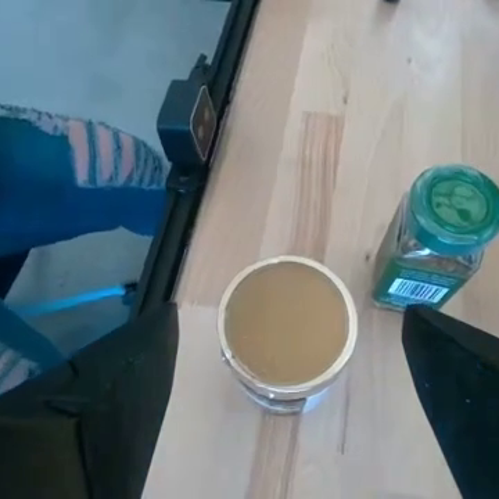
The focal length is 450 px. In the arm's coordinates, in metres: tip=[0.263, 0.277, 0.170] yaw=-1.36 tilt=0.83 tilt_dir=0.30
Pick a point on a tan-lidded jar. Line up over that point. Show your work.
Tan-lidded jar: at (287, 311)
Going straight down, the gripper lands at: (296, 380)
Gap right in the picture ≈ -0.003 m
Gap up in the picture ≈ 0.028 m
Picture right, in the arm's axes = (cos(yaw), sin(yaw)) = (cos(-1.36), sin(-1.36)) = (0.209, -0.978)
Picture up, in the arm's axes = (-sin(yaw), cos(yaw)) = (0.978, 0.209)
Move = gap right * picture right + gap up * picture up = -0.003 * (0.209, -0.978) + 0.028 * (0.978, 0.209) = (0.027, 0.009) m
New position = tip + move = (0.263, 0.277) + (0.027, 0.009) = (0.290, 0.286) m
Distance to move = sqrt(0.027^2 + 0.009^2) = 0.028 m
Already lined up (within 0.02 m)? 0.028 >= 0.02, so no
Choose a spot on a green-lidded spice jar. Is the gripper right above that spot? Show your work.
Green-lidded spice jar: at (447, 222)
Going straight down, the gripper lands at: (296, 380)
Gap right in the picture ≈ 0.070 m
Gap up in the picture ≈ 0.070 m
Picture right, in the arm's axes = (cos(yaw), sin(yaw)) = (cos(-1.36), sin(-1.36)) = (0.209, -0.978)
Picture up, in the arm's axes = (-sin(yaw), cos(yaw)) = (0.978, 0.209)
Move = gap right * picture right + gap up * picture up = 0.070 * (0.209, -0.978) + 0.070 * (0.978, 0.209) = (0.083, -0.054) m
New position = tip + move = (0.263, 0.277) + (0.083, -0.054) = (0.346, 0.223) m
Distance to move = sqrt(0.083^2 + (-0.054)^2) = 0.099 m
Lined up (within 0.02 m)? 0.099 >= 0.02, so no
